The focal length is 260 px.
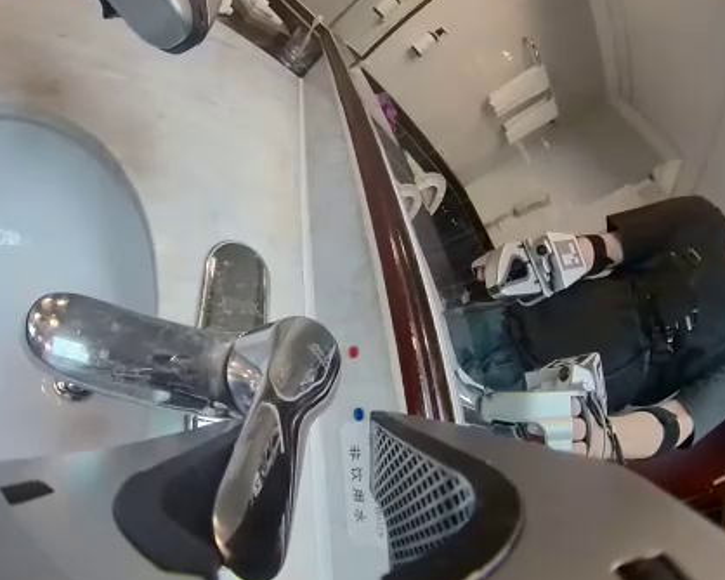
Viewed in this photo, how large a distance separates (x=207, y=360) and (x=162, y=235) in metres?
0.137

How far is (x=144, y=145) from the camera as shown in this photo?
185 mm

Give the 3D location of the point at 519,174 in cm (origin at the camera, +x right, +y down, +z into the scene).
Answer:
(101.2, -70.8, 148.8)

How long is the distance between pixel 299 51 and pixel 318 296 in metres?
0.707

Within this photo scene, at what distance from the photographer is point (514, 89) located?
42.45 inches

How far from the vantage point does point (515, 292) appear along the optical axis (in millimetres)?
386

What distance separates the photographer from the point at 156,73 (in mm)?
217

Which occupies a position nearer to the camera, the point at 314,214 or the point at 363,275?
the point at 363,275

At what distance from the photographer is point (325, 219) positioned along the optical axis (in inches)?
12.35

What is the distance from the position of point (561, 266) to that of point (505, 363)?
344 mm

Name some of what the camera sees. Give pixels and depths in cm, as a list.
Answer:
- spout (118,348): 7.4 cm

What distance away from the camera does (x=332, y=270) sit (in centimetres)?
27.9

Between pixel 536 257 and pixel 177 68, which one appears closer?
pixel 177 68

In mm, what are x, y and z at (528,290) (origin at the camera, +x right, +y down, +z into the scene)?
(263, 4, 392)

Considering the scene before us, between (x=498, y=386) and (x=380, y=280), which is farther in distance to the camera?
(x=498, y=386)

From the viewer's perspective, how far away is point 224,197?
248 mm

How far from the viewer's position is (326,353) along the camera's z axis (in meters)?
0.134

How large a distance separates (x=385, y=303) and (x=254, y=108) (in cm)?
39.8
